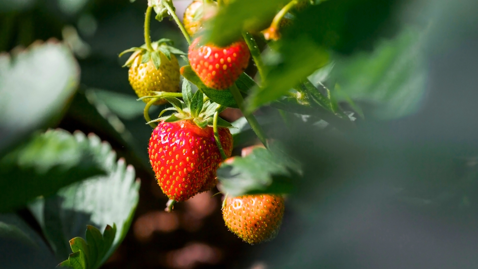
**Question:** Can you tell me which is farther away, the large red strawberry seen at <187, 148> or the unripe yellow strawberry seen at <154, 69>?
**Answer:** unripe yellow strawberry

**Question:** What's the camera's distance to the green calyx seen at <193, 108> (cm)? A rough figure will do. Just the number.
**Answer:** 24

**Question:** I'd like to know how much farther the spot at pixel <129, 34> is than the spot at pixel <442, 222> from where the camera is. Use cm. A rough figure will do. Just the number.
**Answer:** 18

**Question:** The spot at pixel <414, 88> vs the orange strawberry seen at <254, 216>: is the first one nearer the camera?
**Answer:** Yep

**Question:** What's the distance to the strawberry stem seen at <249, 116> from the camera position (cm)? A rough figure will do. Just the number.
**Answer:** 21

